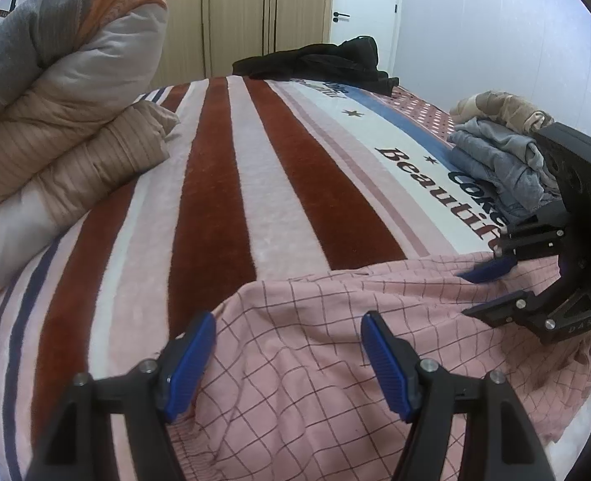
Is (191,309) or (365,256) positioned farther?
(365,256)

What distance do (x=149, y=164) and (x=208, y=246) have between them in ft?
0.694

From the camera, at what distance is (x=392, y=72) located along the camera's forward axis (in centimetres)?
226.0

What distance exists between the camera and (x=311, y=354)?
0.449 ft

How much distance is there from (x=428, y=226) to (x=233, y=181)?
9.39 inches

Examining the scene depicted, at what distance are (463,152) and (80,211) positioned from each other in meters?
0.611

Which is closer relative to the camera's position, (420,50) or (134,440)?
(134,440)

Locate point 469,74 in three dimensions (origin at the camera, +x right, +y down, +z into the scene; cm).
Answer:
(143.6, -136.7, 138.4)

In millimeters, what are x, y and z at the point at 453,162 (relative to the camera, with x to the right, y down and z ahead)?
(292, -146, 391)

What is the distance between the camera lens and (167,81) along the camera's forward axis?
4.384 feet

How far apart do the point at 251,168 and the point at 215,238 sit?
0.134m

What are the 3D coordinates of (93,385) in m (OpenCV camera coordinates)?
(-0.068, 0.049, 0.055)

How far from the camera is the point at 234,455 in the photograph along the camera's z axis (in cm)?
9.1

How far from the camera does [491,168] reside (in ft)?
0.980

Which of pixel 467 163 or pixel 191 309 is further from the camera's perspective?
pixel 467 163

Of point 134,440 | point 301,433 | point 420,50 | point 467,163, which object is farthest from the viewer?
point 420,50

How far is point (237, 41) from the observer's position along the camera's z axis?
1320mm

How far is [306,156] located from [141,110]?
0.286 m

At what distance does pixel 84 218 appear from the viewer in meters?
0.260

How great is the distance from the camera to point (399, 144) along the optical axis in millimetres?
421

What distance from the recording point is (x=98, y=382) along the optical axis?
57 mm

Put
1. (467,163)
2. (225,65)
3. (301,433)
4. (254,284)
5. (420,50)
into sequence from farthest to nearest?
1. (420,50)
2. (225,65)
3. (467,163)
4. (254,284)
5. (301,433)

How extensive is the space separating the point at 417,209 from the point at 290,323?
22.1cm
